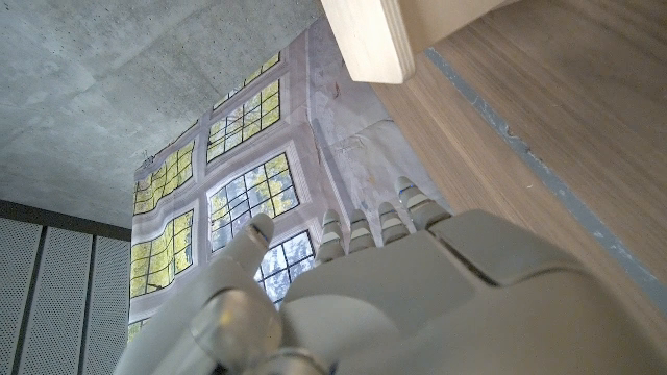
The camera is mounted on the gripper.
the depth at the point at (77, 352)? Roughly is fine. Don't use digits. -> Thirty-eight inches
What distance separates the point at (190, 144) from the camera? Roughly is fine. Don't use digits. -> Thirty-three inches
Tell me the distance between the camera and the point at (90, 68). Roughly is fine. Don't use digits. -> Twenty-nine inches
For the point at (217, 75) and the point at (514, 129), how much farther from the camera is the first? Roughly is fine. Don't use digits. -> Twenty-five inches
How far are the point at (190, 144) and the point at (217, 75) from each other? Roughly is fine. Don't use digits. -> Ten inches
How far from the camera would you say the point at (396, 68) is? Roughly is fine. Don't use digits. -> Five inches
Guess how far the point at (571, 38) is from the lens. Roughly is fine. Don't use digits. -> Six inches
